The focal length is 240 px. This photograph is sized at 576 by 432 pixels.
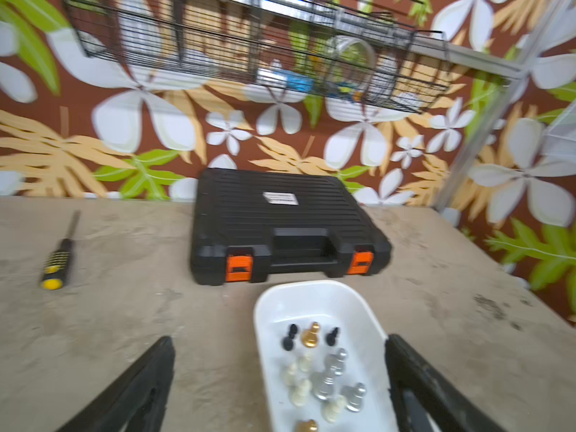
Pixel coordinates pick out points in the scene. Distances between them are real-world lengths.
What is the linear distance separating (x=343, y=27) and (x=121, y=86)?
431mm

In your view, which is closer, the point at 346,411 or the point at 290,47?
the point at 346,411

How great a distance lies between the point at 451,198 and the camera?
2.719ft

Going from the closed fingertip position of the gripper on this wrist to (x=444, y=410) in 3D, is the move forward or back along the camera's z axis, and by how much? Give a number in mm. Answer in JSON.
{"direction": "back", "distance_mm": 31}

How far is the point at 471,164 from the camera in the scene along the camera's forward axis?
2.508ft

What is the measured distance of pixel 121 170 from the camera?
0.53m

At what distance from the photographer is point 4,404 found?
0.24 meters

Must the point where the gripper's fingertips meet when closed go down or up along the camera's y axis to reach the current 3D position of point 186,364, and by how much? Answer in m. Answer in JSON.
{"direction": "down", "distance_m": 0.125}

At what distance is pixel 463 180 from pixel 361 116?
17.34 inches

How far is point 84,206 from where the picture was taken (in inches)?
18.98

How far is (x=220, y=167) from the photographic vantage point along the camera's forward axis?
1.907 ft

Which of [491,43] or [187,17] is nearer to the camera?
[187,17]

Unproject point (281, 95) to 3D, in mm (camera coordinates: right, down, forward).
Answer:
(-15, -248, 526)

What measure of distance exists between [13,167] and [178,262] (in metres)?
0.40

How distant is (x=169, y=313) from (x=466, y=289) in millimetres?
578

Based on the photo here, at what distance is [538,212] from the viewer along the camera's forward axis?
614mm

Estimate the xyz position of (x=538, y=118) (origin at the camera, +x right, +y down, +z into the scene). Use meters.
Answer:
(0.621, -0.227, 0.610)

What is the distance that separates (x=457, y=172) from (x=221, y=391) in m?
0.85

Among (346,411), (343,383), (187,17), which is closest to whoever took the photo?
(346,411)

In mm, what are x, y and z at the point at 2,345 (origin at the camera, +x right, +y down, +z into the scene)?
(-336, 143, 278)

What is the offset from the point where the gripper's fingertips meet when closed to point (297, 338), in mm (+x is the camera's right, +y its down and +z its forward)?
(15, 118, 260)

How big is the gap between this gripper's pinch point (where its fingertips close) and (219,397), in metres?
0.25

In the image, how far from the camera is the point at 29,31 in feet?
1.21

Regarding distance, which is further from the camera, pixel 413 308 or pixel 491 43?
pixel 491 43

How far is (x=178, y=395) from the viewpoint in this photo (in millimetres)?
278

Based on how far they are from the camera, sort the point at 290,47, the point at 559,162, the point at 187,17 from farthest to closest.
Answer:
the point at 559,162
the point at 290,47
the point at 187,17

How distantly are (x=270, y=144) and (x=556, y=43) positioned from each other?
2.331ft
